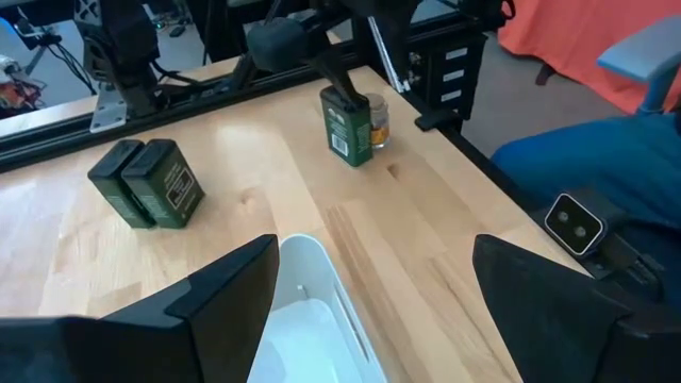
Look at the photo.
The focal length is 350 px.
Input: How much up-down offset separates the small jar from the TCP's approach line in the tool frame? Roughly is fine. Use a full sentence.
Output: The up/down move of the end effector in its own frame that lines it up with the small jar is 2 centimetres up.
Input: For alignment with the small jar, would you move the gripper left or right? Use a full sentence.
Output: Measured against the claw, the small jar lies right.
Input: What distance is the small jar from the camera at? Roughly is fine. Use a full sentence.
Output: The camera is separated from the small jar by 40 centimetres.
